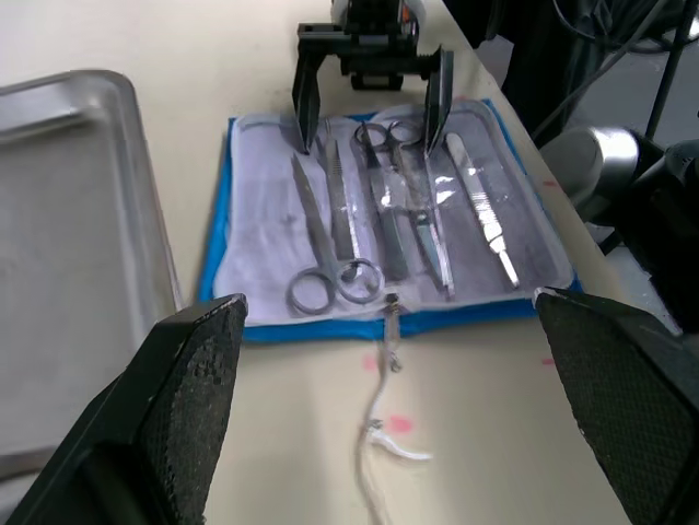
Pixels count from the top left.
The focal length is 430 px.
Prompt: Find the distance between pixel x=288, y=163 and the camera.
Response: around 269mm

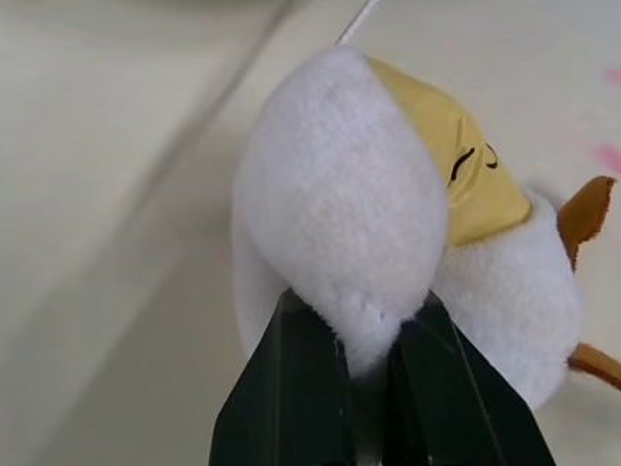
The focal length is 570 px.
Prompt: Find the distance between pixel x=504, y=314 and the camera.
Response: around 93mm

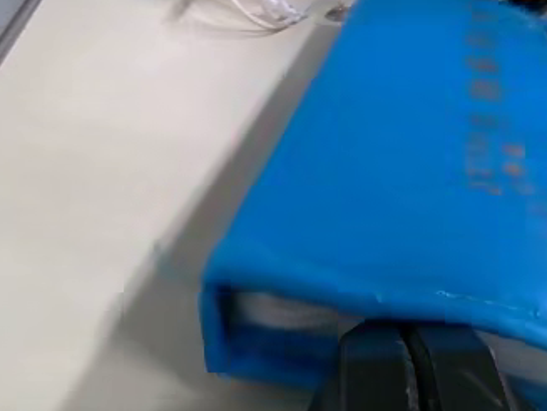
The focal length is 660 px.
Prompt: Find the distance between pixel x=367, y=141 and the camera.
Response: around 132mm

